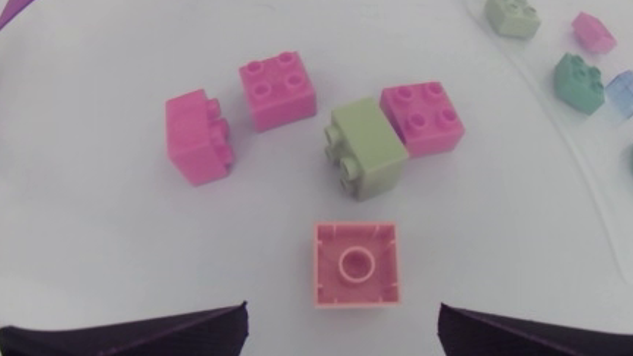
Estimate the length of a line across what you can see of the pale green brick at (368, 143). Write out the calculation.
Actual size ≈ 2.5 cm
Opposite edges: (338, 162), (393, 130)
Size in the image = sqrt((393 - 338)^2 + (162 - 130)^2) = 64 px
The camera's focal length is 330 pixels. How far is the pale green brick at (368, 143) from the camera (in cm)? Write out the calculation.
Depth = focal length * actual size / size in the image = 330 * 2.5 / 64 = 12.9 cm
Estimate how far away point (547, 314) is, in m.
0.140
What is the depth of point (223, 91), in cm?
16.5
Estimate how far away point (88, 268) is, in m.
0.133
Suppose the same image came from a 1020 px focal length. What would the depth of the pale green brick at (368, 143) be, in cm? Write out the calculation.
Depth = focal length * actual size / size in the image = 1020 * 2.5 / 64 = 39.8 cm
